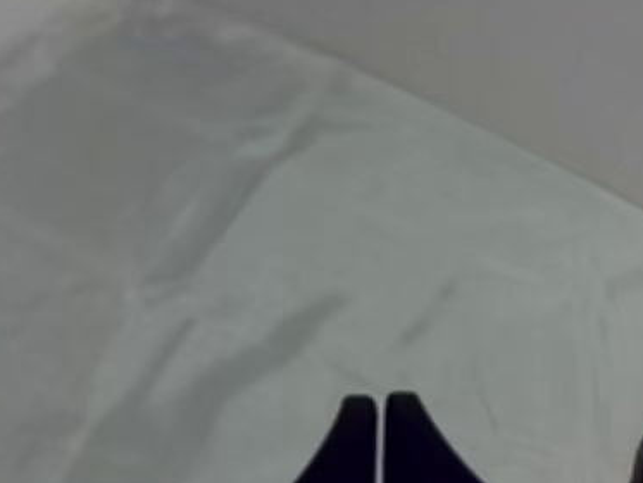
depth at the surface at 292,40: 67.2cm
the surface at 7,388 depth (from camera): 30.5cm
the surface at 540,161 depth: 65.2cm
the surface at 585,149 to the surface at 7,388 straight line: 57.2cm
more remote of the surface at 585,149 and the surface at 311,169: the surface at 585,149
depth of the surface at 466,57: 63.9cm
the surface at 442,76 / the surface at 292,40 distance: 15.9cm
